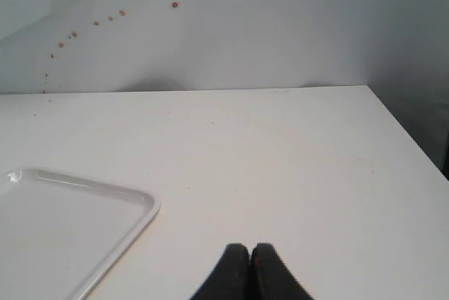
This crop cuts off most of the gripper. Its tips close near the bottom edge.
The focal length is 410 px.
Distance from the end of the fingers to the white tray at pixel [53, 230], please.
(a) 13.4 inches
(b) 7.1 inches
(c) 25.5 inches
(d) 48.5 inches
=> a
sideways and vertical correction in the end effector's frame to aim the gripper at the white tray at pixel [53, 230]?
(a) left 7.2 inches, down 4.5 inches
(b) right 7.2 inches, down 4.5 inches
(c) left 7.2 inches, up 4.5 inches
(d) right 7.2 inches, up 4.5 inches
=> a
